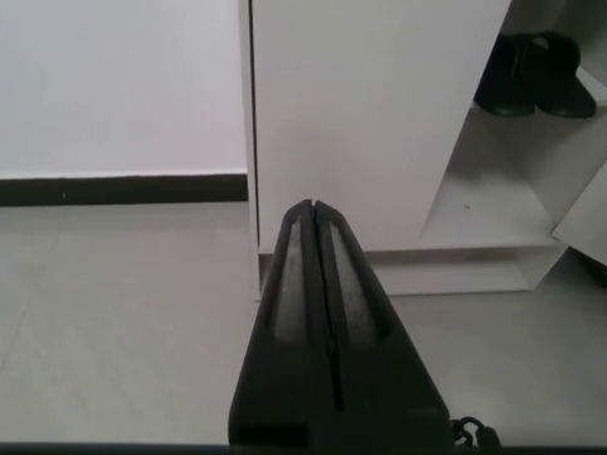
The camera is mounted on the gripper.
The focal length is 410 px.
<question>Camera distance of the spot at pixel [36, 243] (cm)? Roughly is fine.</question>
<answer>68 centimeters.</answer>
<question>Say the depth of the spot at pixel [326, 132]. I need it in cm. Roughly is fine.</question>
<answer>The depth is 43 centimeters.</answer>
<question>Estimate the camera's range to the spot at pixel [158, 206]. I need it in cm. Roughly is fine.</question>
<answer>Maybe 74 centimeters.</answer>
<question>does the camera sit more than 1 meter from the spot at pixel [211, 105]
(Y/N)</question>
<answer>N</answer>
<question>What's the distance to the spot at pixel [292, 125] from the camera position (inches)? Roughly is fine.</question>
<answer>16 inches or so.</answer>
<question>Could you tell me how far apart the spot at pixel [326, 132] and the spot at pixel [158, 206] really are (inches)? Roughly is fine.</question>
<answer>About 17 inches, straight-line.</answer>
